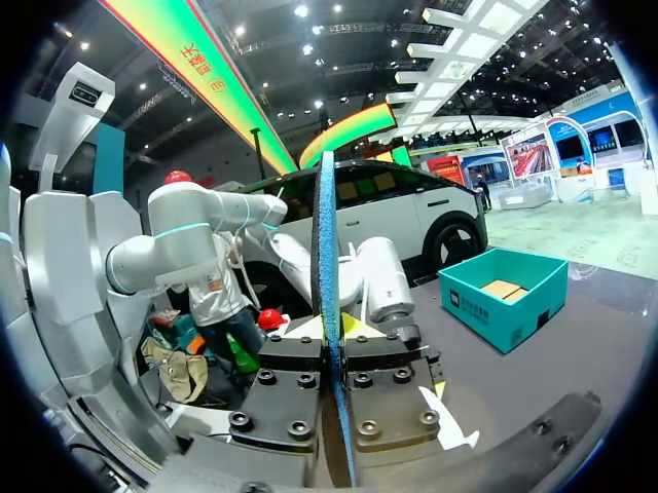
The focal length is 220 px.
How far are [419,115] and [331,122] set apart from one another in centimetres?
332.6

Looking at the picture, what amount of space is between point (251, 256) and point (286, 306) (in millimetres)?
802

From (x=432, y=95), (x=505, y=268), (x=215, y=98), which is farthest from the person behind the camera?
(x=432, y=95)

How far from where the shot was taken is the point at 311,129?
7.12 metres

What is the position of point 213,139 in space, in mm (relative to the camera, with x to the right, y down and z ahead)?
(-4081, -3305, 6052)

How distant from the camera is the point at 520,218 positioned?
3.91 metres

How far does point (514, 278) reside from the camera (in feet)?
1.94

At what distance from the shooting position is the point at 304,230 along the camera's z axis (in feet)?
8.66

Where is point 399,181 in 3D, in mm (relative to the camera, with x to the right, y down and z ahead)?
(860, -728, 2715)

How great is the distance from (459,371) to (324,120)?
7.61m

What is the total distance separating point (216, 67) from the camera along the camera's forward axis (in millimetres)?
3580

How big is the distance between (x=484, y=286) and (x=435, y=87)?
309.11 inches

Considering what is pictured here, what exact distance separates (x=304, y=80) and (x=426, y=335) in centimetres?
687.8

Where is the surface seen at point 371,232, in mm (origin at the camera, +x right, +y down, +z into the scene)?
(463, -50, 2652)

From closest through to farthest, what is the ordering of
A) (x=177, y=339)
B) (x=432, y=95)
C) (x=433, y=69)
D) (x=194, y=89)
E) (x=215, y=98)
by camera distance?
(x=177, y=339) < (x=194, y=89) < (x=215, y=98) < (x=433, y=69) < (x=432, y=95)

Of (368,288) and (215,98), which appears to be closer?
(368,288)

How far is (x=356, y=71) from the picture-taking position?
5158 millimetres

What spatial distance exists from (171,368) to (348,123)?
7388 mm

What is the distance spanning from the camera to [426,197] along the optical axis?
2628 mm

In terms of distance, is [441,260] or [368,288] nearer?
[368,288]

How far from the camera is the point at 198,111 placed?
15.311ft

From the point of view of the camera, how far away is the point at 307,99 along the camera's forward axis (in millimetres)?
6006
